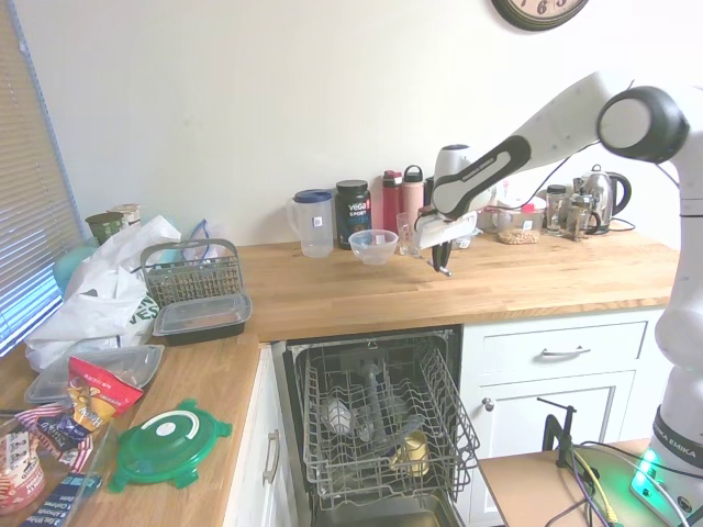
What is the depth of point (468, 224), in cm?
119.1
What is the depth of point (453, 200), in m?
0.954
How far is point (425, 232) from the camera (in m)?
1.115
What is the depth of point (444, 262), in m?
1.222
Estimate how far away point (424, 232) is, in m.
1.112
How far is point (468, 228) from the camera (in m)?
1.199
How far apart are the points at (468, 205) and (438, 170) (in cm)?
15.7
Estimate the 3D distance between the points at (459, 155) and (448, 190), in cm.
12.9
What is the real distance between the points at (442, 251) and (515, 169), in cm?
38.3
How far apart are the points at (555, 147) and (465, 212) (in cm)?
22.6
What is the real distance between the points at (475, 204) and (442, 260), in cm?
26.9
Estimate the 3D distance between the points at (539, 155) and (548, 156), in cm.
1.7
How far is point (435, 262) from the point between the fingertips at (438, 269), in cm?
2.6
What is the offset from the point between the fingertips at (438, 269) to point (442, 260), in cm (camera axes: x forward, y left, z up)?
-2.8, -0.4, 2.5
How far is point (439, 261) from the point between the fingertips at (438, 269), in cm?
3.8
